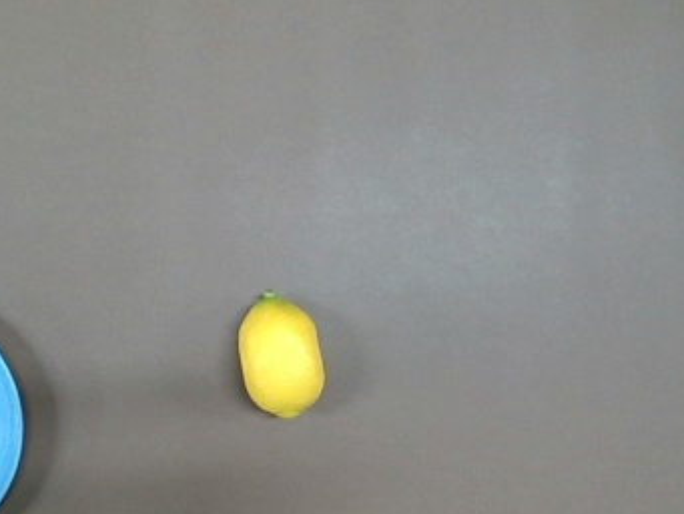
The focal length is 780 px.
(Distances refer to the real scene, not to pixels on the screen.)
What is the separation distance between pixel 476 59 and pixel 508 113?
4.8 cm

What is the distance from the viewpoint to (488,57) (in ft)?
2.011

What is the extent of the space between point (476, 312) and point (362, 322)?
0.292 feet

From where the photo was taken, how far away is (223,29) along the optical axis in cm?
60.4

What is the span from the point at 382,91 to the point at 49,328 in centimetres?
31.3

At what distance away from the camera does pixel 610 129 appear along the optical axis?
615mm

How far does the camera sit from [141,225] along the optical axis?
23.42 inches

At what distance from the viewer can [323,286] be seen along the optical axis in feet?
1.967

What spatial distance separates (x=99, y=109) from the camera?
1.958 ft

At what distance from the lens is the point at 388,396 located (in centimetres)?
59.9

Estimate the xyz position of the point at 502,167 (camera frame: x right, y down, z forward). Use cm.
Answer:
(12.3, -6.7, 61.0)

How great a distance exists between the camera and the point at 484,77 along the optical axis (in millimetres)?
612

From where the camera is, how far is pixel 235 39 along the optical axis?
0.604m

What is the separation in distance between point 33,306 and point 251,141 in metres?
0.210

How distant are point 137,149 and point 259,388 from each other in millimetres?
206

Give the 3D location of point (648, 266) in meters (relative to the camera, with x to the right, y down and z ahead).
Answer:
(0.239, 0.008, 0.612)

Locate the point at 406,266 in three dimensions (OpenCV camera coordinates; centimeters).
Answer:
(4.9, 0.8, 60.3)

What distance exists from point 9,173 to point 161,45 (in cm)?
15.1
